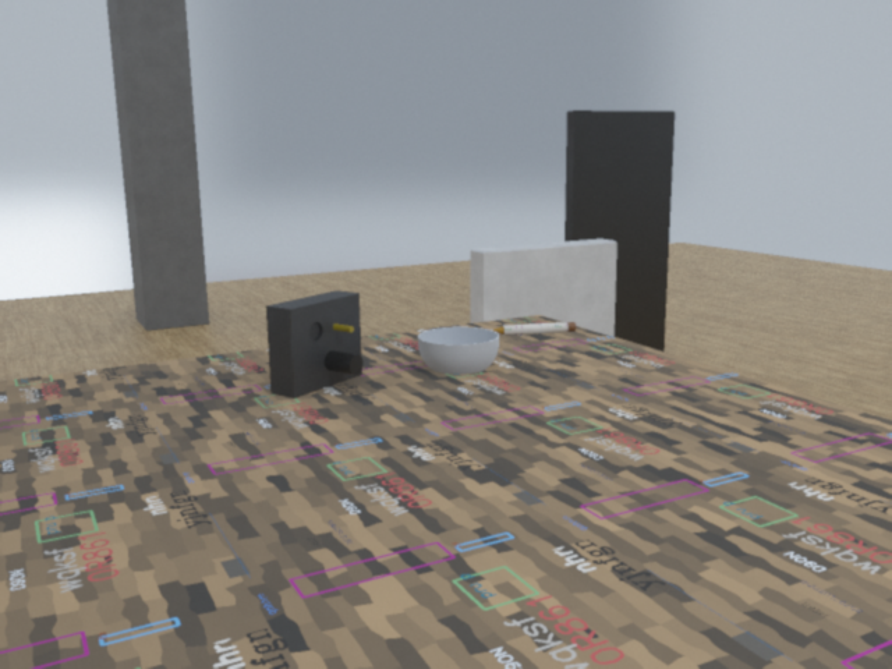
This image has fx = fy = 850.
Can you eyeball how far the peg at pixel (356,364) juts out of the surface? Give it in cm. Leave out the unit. 2.7
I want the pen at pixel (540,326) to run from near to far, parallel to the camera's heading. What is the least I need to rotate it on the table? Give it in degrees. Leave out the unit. 80
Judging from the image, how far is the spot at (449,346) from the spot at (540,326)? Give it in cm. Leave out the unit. 18.7
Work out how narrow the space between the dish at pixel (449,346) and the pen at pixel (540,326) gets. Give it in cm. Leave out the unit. 9.0
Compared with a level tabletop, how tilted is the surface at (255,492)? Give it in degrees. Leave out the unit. 0
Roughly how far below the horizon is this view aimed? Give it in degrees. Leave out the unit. 13
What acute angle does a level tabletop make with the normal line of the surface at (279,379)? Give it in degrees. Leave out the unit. 0
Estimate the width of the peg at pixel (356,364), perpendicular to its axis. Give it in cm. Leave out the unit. 1.7
